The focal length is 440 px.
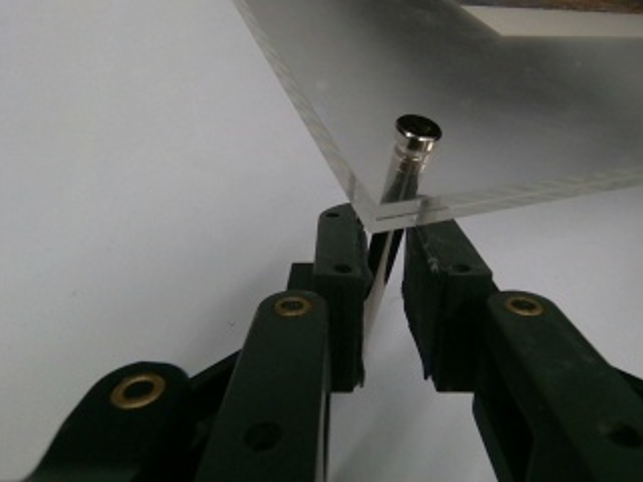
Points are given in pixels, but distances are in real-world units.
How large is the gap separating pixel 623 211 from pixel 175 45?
0.201 metres

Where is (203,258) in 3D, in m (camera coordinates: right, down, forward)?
(-0.034, 0.005, 0.131)

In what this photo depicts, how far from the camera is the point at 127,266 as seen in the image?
12.6 centimetres

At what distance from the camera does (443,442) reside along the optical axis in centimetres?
11.1

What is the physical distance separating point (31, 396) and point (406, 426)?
90 mm

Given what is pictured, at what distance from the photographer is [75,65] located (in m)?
0.168

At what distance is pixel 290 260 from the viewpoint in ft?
0.444

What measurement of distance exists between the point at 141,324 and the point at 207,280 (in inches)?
0.81

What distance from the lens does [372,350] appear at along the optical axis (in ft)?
0.404

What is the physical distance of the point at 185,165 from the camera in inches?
5.90

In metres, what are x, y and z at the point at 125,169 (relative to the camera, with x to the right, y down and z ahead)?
(-0.063, -0.023, 0.145)

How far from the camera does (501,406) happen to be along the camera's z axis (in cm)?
6.8

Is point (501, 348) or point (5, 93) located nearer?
point (501, 348)

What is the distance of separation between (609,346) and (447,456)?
0.071 m

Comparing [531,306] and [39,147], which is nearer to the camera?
[531,306]

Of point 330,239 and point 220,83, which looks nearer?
point 330,239

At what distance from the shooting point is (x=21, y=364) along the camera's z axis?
4.23 inches

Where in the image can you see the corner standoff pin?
[408, 159]
